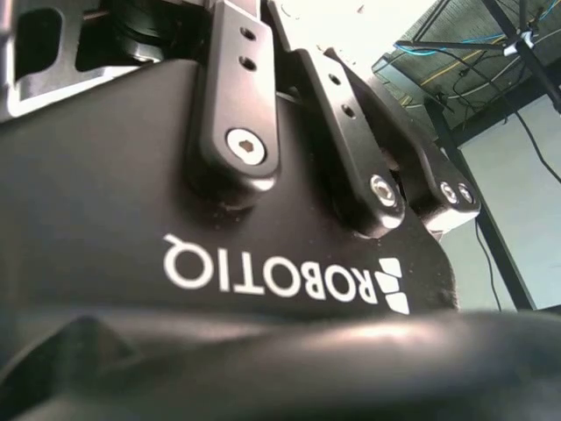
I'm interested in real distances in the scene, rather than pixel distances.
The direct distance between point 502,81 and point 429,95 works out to 26.7 cm.
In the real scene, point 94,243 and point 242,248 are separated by 2.6 cm, point to point.
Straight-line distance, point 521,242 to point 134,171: 144.3 cm.
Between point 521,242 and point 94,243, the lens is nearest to point 94,243.
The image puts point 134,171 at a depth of 6.6 cm.
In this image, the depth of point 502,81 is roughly 124.1 cm.
